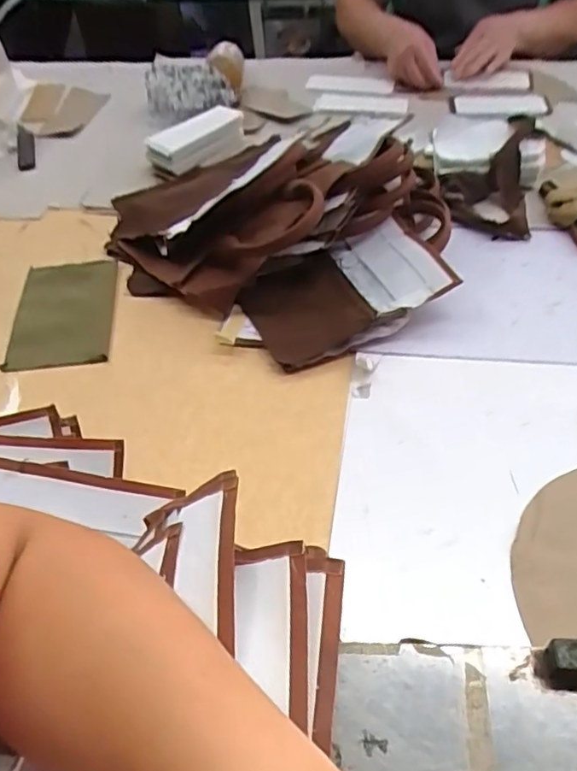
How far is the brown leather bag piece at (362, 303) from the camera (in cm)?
63.1
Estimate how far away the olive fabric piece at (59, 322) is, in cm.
64.6
